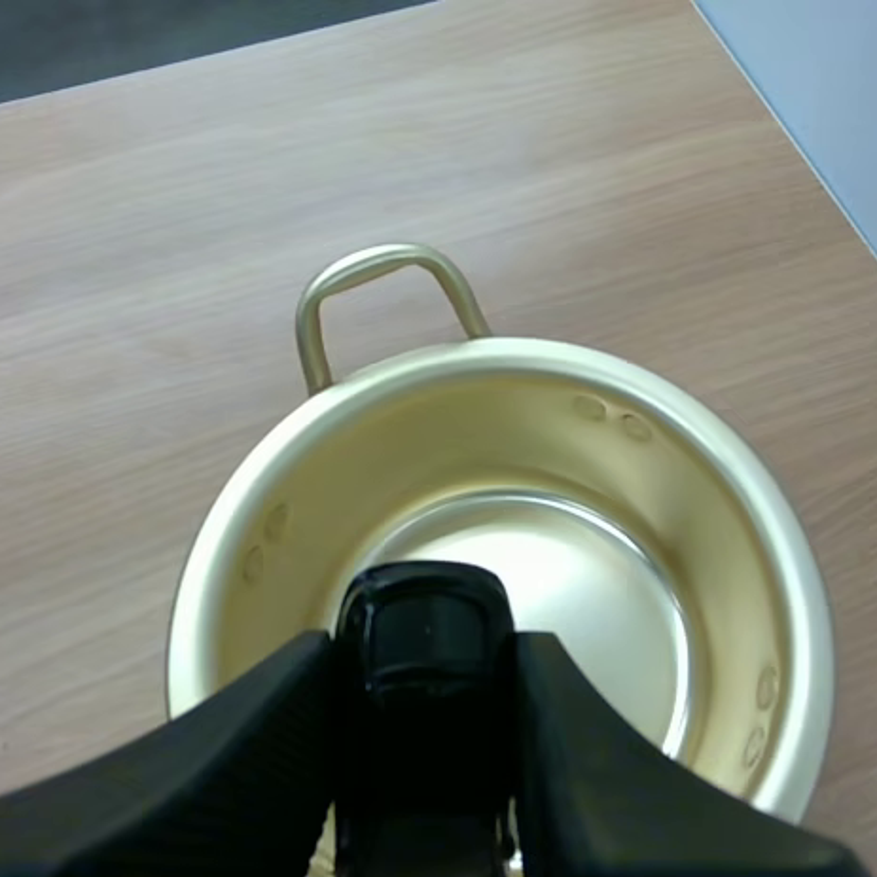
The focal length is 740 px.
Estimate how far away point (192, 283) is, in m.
0.320
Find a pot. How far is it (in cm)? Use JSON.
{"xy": [540, 463], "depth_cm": 24.3}
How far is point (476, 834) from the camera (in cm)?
10.3
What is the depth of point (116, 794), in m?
0.065
